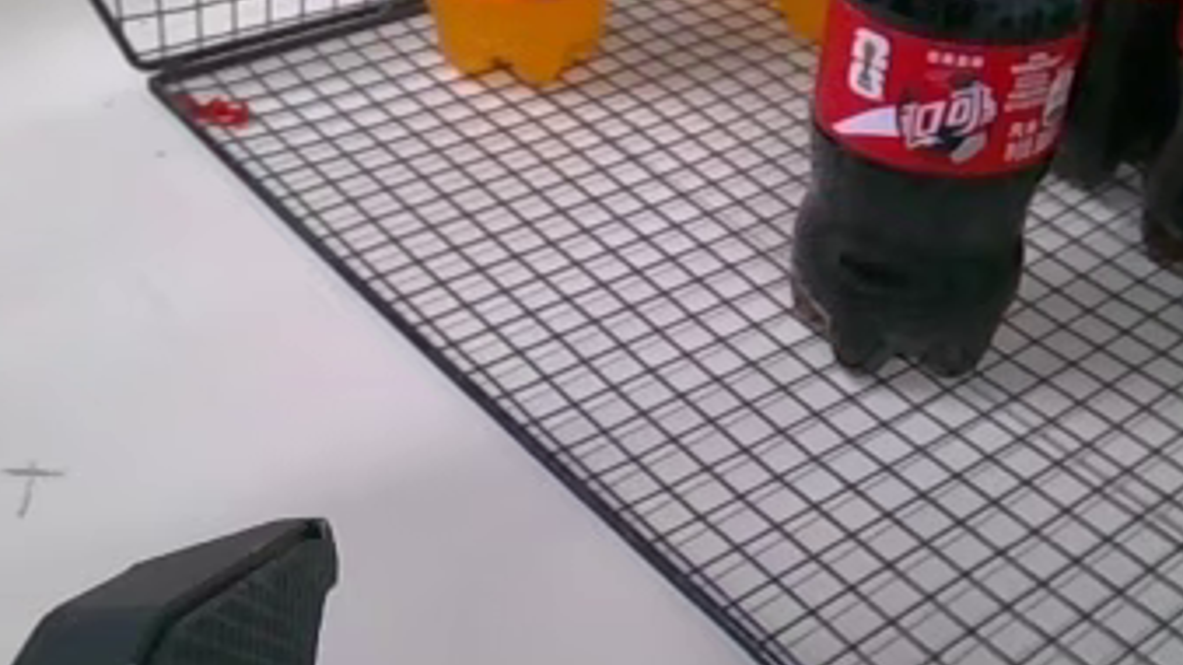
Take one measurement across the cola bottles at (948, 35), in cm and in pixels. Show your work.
Physical size ≈ 5.8 cm
Edges: (826, 19), (1079, 54)
Size in the image = √((1079 − 826)² + (54 − 19)²) = 255 px
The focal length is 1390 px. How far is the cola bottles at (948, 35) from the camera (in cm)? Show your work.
Depth = focal length × physical size / size in the image = 1390 × 5.8 / 255 = 31.6 cm
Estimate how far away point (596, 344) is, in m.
0.367
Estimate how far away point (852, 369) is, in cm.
36.9
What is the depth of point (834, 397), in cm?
35.9
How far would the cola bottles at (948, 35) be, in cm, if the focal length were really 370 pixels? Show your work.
Depth = focal length × physical size / size in the image = 370 × 5.8 / 255 = 8.4 cm
